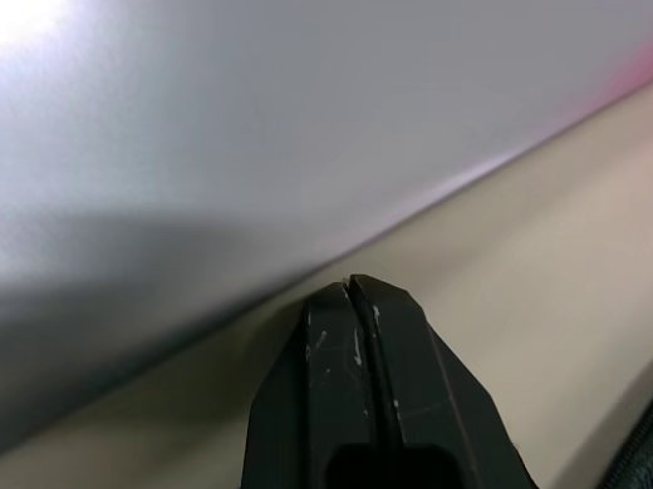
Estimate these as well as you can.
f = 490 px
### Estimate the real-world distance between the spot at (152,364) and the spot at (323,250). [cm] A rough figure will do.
3 centimetres

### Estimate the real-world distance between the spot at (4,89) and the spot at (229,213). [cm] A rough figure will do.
4 centimetres

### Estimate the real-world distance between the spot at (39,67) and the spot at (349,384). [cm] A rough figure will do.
6 centimetres

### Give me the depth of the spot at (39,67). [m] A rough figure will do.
0.07 metres

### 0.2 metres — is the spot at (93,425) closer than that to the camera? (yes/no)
yes

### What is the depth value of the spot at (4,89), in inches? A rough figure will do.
3 inches

